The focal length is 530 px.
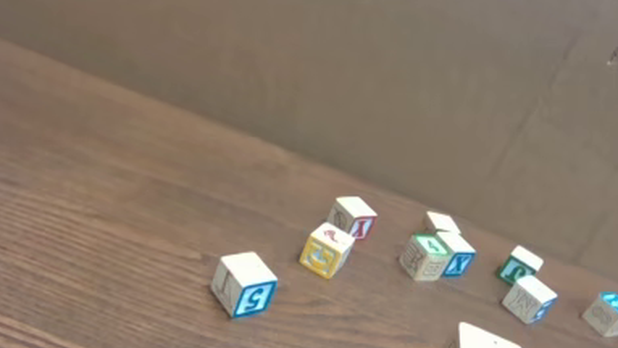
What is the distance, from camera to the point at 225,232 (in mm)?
432

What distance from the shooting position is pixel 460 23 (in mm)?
564

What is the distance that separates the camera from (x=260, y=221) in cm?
46.8

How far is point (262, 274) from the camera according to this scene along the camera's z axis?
34.7cm

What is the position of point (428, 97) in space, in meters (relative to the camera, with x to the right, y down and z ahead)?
(0.133, -0.085, 0.599)

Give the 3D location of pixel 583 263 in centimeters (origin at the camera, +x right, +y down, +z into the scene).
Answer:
(34.0, 11.1, 64.2)

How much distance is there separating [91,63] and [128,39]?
6.2 centimetres

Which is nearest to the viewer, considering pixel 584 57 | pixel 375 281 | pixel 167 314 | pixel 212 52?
pixel 167 314

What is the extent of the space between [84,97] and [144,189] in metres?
0.177

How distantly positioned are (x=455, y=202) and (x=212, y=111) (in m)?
0.318

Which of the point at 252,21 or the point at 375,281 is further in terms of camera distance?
the point at 252,21

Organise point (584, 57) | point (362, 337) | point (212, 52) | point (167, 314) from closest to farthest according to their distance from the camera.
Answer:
point (167, 314)
point (362, 337)
point (584, 57)
point (212, 52)

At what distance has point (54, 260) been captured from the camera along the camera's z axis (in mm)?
334

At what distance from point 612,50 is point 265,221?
39.5 cm

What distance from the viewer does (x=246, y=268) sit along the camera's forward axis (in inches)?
13.72

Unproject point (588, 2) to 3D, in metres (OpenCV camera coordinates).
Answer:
(0.276, -0.169, 0.535)

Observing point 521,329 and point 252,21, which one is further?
point 252,21

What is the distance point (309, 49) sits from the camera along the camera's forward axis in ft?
1.983

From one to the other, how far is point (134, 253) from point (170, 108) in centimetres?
28.2

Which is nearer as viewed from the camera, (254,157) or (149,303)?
(149,303)

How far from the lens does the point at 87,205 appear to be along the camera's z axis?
397mm

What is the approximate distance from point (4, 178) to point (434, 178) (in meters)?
0.450

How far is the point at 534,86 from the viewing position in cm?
57.3
